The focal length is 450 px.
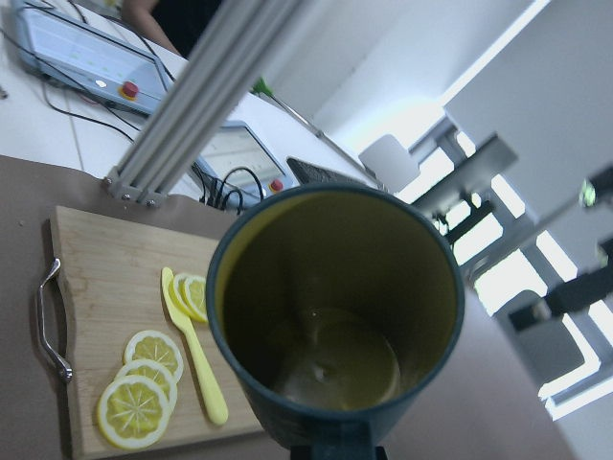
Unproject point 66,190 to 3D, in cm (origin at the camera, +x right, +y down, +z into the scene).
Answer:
(-25.9, -4.6, 47.9)

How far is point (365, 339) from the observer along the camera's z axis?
189mm

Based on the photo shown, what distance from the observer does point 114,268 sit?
437 mm

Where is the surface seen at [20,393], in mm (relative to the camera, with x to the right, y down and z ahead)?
(-209, 117, 323)

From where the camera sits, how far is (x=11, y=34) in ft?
2.506

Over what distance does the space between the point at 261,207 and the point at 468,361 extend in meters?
1.016

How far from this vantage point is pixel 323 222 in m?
0.158

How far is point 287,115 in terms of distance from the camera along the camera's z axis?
1.534m

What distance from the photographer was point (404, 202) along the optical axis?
0.469 ft

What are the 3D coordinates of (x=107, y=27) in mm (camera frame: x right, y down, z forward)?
(-443, -457, 989)

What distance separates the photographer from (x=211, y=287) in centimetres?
12.4

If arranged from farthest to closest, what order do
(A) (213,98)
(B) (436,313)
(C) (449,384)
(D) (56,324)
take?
(C) (449,384)
(A) (213,98)
(D) (56,324)
(B) (436,313)

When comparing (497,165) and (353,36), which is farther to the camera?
(353,36)

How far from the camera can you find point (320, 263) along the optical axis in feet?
0.568

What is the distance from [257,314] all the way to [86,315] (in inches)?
10.62

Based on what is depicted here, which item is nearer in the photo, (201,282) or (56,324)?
(56,324)

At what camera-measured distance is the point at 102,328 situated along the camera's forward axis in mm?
387

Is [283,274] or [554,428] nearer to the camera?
[283,274]

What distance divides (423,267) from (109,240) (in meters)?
0.392

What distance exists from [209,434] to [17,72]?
2.149 feet

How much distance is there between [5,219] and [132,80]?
0.570 meters

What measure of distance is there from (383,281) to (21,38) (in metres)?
0.830

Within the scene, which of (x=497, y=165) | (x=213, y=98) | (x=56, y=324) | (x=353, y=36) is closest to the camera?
(x=56, y=324)
